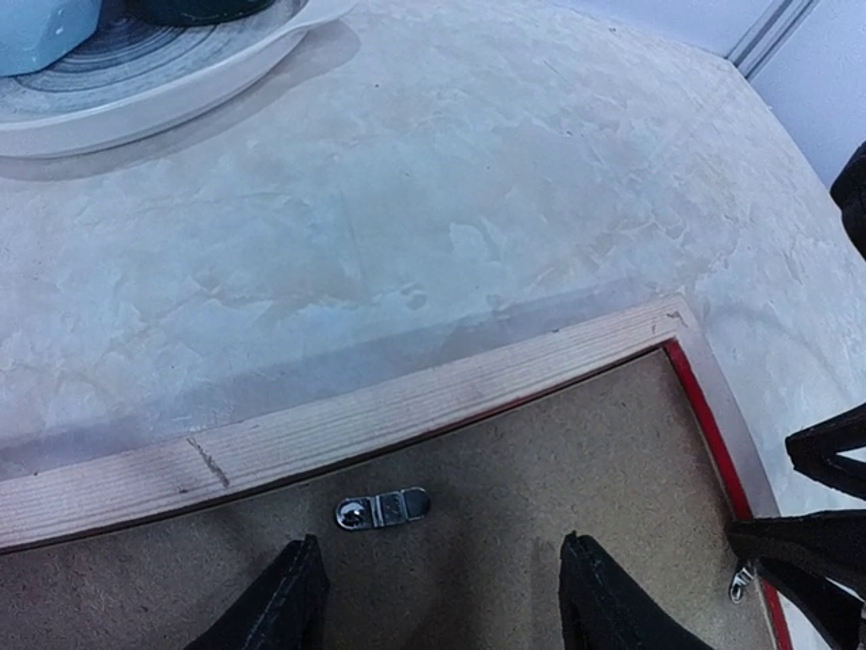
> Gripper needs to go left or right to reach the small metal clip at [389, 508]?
Left.
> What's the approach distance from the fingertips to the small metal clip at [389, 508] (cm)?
2 cm.
